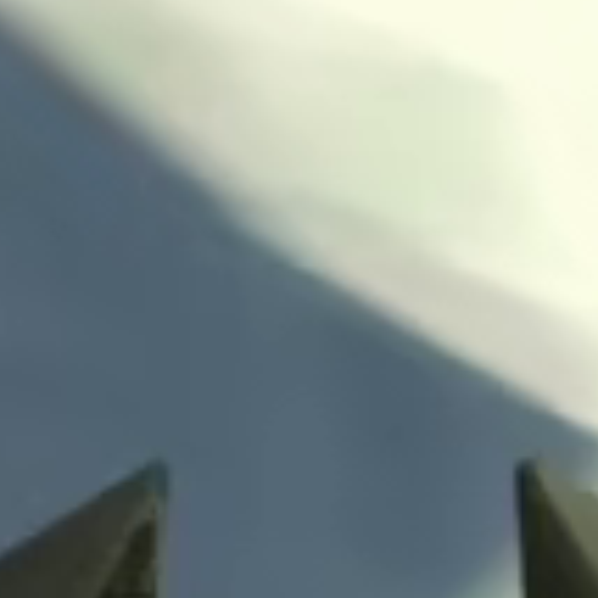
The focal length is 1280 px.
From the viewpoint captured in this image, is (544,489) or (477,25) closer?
(544,489)

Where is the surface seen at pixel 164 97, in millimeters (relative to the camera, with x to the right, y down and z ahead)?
(-30, -45, 285)

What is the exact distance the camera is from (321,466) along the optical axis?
0.300 meters

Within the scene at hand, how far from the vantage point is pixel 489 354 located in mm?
290

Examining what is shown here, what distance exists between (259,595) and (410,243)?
9.2 cm

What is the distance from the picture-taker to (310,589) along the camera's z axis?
30.6 centimetres

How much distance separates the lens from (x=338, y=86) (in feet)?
0.916

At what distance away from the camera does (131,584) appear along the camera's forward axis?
0.566 feet

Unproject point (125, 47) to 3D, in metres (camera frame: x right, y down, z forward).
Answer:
(-0.039, -0.056, 0.284)

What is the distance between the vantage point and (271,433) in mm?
299

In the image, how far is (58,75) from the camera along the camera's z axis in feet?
0.944

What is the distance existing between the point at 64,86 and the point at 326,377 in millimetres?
89

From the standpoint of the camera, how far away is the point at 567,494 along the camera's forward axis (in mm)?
180

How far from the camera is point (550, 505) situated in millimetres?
176

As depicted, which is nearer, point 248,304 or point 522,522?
point 522,522

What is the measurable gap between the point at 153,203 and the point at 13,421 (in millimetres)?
62

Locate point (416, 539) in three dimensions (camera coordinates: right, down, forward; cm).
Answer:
(2.8, 5.6, 30.2)

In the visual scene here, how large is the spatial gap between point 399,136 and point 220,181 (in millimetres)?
41

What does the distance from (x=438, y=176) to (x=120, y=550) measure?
14.2 cm

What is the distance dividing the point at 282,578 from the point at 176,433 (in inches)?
1.69
